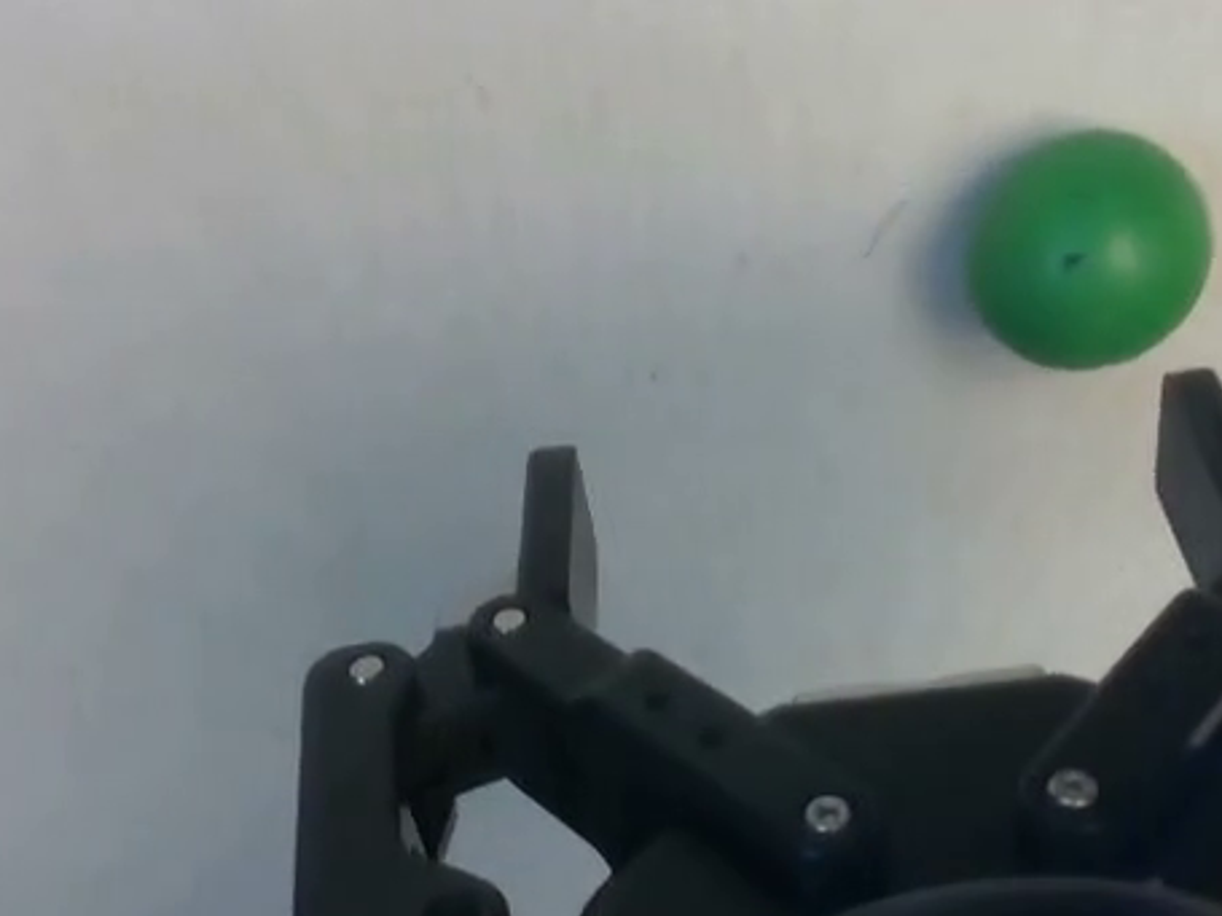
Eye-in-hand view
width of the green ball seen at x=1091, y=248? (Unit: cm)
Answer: About 4.4 centimetres across.
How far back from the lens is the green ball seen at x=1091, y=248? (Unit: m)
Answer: Depth: 0.292 metres.
